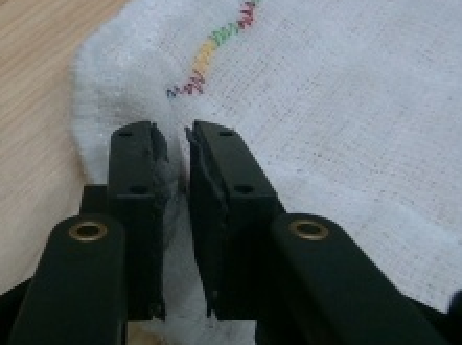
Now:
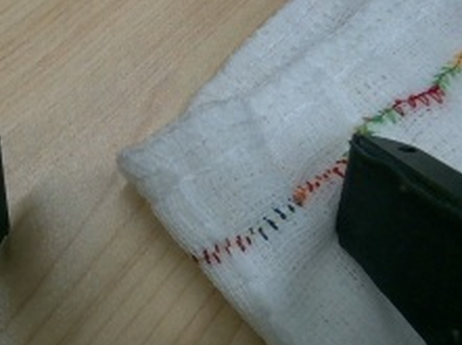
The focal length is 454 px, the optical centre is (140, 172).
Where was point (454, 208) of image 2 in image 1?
on the gripper
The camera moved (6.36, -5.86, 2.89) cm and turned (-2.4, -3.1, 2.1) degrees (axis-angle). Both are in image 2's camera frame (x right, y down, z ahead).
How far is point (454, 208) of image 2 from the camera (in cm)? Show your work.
Same point in image 1: it moves with the camera, so can't triangulate
Depth by eye ≈ 6.5 cm
